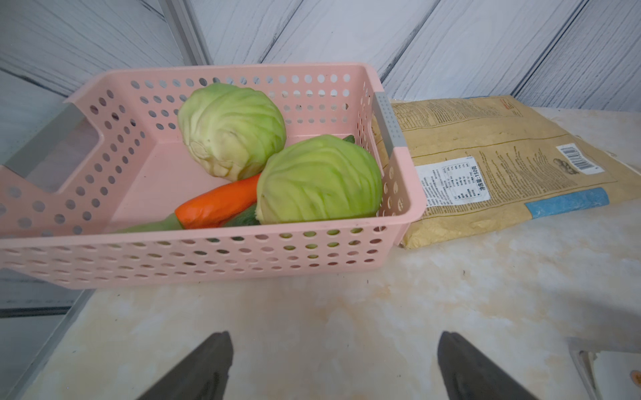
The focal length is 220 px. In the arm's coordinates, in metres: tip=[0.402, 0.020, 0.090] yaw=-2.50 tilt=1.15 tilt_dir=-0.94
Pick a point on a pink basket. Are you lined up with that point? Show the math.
Pink basket: pixel (208, 258)
Spot straight below the gripper: (325, 359)
Offset right in the image ≈ -0.076 m
Offset up in the image ≈ 0.047 m
Image right, in the arm's axes = (cos(yaw), sin(yaw)) = (cos(-2.50), sin(-2.50)) = (-0.801, -0.598)
Image up, in the arm's axes = (-sin(yaw), cos(yaw)) = (0.598, -0.801)
Move = offset right · image right + offset up · image up = -0.076 · (-0.801, -0.598) + 0.047 · (0.598, -0.801) = (0.089, 0.008) m
Target = tip + move = (0.402, 0.020) + (0.089, 0.008) = (0.491, 0.028) m
Length of the move = √(0.089² + 0.008²) = 0.089 m
Lined up (within 0.02 m)? 0.089 ≥ 0.02, so no
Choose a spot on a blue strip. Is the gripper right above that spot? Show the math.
Blue strip: pixel (567, 202)
Spot straight below the gripper: (325, 359)
Offset right in the image ≈ 0.234 m
Offset up in the image ≈ 0.117 m
Image right, in the arm's axes = (cos(yaw), sin(yaw)) = (cos(-2.50), sin(-2.50)) = (-0.801, -0.598)
Image up, in the arm's axes = (-sin(yaw), cos(yaw)) = (0.598, -0.801)
Move = offset right · image right + offset up · image up = 0.234 · (-0.801, -0.598) + 0.117 · (0.598, -0.801) = (-0.117, -0.234) m
Target = tip + move = (0.402, 0.020) + (-0.117, -0.234) = (0.285, -0.214) m
Length of the move = √((-0.117)² + (-0.234)²) = 0.262 m
Lined up (within 0.02 m)? 0.262 ≥ 0.02, so no
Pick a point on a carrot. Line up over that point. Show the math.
Carrot: pixel (218, 204)
Spot straight below the gripper: (325, 359)
Offset right in the image ≈ -0.090 m
Offset up in the image ≈ 0.101 m
Image right, in the arm's axes = (cos(yaw), sin(yaw)) = (cos(-2.50), sin(-2.50)) = (-0.801, -0.598)
Image up, in the arm's axes = (-sin(yaw), cos(yaw)) = (0.598, -0.801)
Move = offset right · image right + offset up · image up = -0.090 · (-0.801, -0.598) + 0.101 · (0.598, -0.801) = (0.132, -0.027) m
Target = tip + move = (0.402, 0.020) + (0.132, -0.027) = (0.534, -0.007) m
Length of the move = √(0.132² + (-0.027)²) = 0.135 m
Lined up to begin with (within 0.02 m)? 0.135 ≥ 0.02, so no
